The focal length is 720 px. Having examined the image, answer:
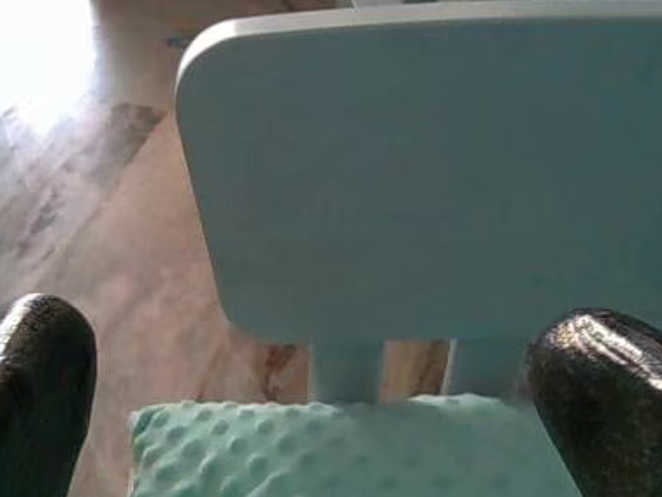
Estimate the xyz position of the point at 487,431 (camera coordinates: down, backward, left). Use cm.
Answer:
(10.5, -41.0, -8.8)

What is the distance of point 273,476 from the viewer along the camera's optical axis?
37.9cm

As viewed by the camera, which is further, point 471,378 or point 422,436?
point 471,378

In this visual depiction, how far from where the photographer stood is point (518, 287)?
42.1cm

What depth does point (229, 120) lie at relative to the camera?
34.7 centimetres

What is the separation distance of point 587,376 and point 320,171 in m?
0.282

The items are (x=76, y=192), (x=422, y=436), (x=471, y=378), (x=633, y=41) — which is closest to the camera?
(x=633, y=41)

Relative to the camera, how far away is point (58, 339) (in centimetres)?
8.7

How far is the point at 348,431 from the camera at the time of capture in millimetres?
407

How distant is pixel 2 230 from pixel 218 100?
0.951 meters

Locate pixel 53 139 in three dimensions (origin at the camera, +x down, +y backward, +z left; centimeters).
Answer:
(-20.5, -132.7, 52.4)

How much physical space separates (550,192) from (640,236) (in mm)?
63

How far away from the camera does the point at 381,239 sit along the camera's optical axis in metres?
0.394

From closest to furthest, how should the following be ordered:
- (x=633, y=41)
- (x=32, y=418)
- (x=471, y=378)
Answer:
(x=32, y=418) < (x=633, y=41) < (x=471, y=378)

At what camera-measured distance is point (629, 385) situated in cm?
8.4

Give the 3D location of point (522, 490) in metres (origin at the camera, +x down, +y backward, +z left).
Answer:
(0.126, -0.372, -0.099)

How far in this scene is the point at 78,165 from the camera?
127.6cm

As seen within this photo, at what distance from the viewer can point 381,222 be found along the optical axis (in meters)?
0.387

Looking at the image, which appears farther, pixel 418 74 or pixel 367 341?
pixel 367 341

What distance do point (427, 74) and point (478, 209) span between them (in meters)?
0.082

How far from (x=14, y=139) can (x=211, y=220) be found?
3.618 feet

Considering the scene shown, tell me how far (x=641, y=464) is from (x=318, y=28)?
278 millimetres

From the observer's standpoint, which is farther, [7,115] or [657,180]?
[7,115]
